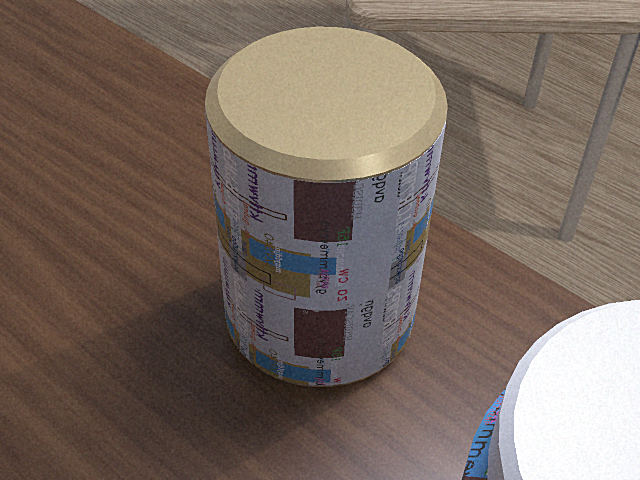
**Is it the case that the can at pixel (323,198) is closer to the camera than point (518,317)? Answer in JSON.**
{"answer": true}

**am i right that point (607,317) is further from camera than point (292,42)
Answer in JSON.**
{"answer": false}

**Tell me the distance between the camera and point (227,464). [centimetres] A rough figure will do. Answer in JSON.**
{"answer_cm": 30}

**How far from the camera would you say point (313,233) is, in centimetres? A rough figure will do. Answer in JSON.**
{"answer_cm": 25}

**Taking point (236,97) as the closer one, how much farther is point (627,51), in centimetres? A rough figure will do. Answer in JSON.**
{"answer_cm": 99}

**Calculate the distance from point (627,51) to the can at pixel (323,198). [centimetres] A rough figure will do. Answer in JSON.**
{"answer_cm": 113}

